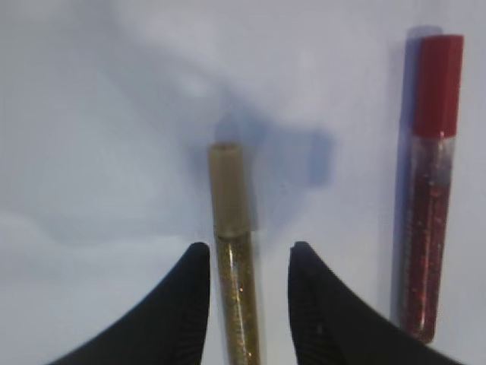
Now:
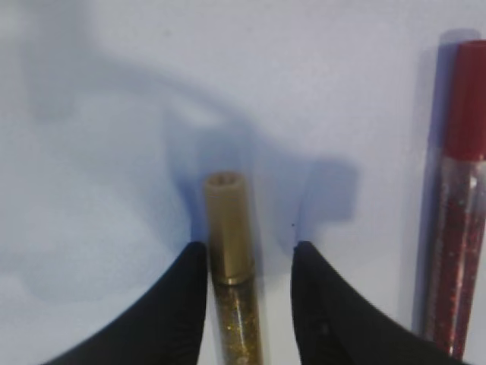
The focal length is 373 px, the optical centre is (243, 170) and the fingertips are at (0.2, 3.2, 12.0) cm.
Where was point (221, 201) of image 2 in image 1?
[222, 163]
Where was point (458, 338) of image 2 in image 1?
[429, 303]
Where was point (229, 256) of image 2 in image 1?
[227, 212]
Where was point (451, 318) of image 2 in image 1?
[422, 283]
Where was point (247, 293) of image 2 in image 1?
[243, 246]
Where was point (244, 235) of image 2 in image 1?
[240, 195]
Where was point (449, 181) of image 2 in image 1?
[416, 157]
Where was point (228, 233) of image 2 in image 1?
[227, 192]
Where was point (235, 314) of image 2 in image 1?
[232, 264]
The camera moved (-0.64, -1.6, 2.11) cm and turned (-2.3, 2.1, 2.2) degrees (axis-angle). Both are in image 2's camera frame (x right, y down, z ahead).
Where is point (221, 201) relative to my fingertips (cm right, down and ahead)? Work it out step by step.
Same point in image 1: (222, 163)
Lens distortion: small
Corrected for the turn = (222, 163) rotated by (2.3, -2.1, -2.2) degrees = (208, 149)
Shift in y = 149 - 201 = -52 px
Pixels from centre = 149 - 170 = -21 px
Depth = (focal length * move down - pixels from centre * move ahead) / shift = (373 * (-1.6) - (-21) * 2.11) / (-52) = (-596.8 - (-44.31)) / (-52) = -552.49 / (-52) = 10.6 cm
Right of the camera = (x - centre x) * depth / focal length = (221 - 243) * 10.6 / 373 = -0.6 cm
Down from the camera = (y - centre y) * depth / focal length = (201 - 170) * 10.6 / 373 = 0.9 cm
From the fingertips = (right, down, depth) - fingertips = (-0.6, 0.9, 10.6) - (0.2, 3.2, 12.0) = (-0.8, -2.3, -1.4) cm
Is that point where the fingertips would close? no
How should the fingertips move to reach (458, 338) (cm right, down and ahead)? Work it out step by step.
Same point in image 1: (429, 303)
Lens distortion: small
Corrected for the turn = (429, 303) rotated by (2.3, -2.1, -2.2) degrees = (414, 277)
Shift in y = 277 - 338 = -61 px
Pixels from centre = 277 - 170 = 107 px
Depth = (focal length * move down - pixels from centre * move ahead) / shift = (373 * (-1.6) - 107 * 2.11) / (-61) = (-596.8 - 225.77) / (-61) = -822.57 / (-61) = 13.5 cm
Right of the camera = (x - centre x) * depth / focal length = (458 - 243) * 13.5 / 373 = 7.8 cm
Down from the camera = (y - centre y) * depth / focal length = (338 - 170) * 13.5 / 373 = 6.1 cm
From the fingertips = (right, down, depth) - fingertips = (7.8, 6.1, 13.5) - (0.2, 3.2, 12.0) = (7.6, 2.9, 1.5) cm
Is that point where the fingertips would close? no
